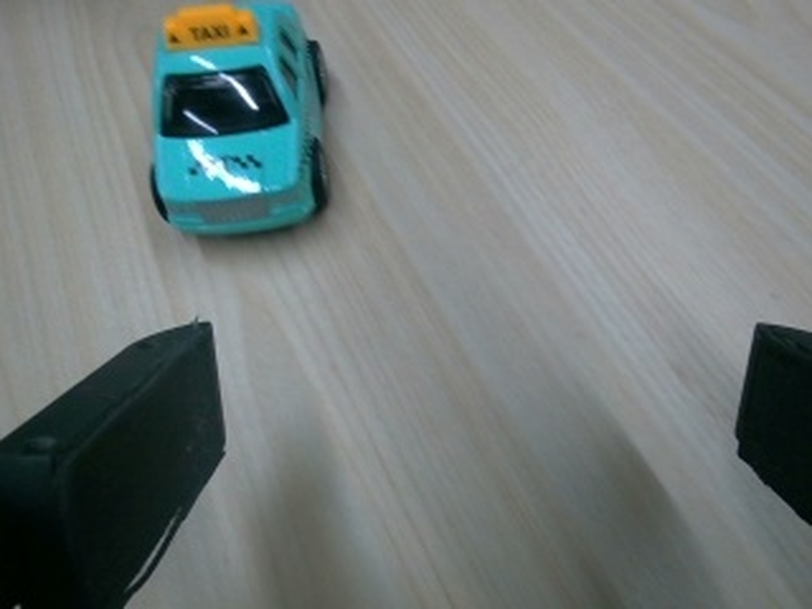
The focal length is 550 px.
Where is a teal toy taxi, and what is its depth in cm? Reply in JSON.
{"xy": [239, 171], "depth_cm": 12.1}
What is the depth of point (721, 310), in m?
0.130
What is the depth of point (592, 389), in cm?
12.3
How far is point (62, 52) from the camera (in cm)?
17.1
